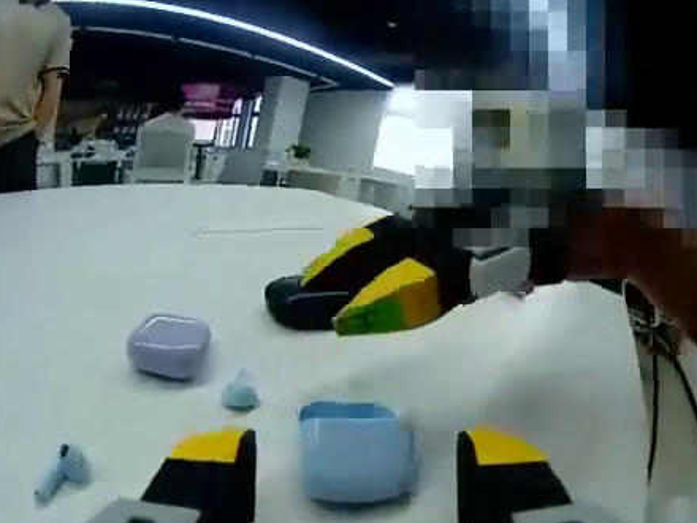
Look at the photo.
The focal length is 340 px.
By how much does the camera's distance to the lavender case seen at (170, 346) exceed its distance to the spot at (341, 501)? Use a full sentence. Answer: Taking the spot at (341, 501) as the reference, the lavender case seen at (170, 346) is farther away by 5.9 centimetres.
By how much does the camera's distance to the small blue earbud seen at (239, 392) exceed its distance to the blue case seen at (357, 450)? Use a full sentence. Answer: Taking the blue case seen at (357, 450) as the reference, the small blue earbud seen at (239, 392) is farther away by 4.5 centimetres.
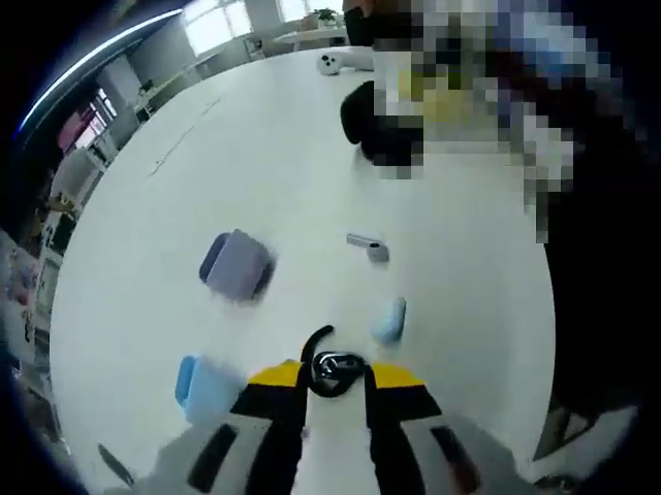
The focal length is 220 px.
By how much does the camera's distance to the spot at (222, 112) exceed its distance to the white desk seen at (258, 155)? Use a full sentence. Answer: Taking the white desk seen at (258, 155) as the reference, the spot at (222, 112) is farther away by 9.2 centimetres.
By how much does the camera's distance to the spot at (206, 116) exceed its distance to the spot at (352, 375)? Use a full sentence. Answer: Taking the spot at (352, 375) as the reference, the spot at (206, 116) is farther away by 21.3 centimetres.
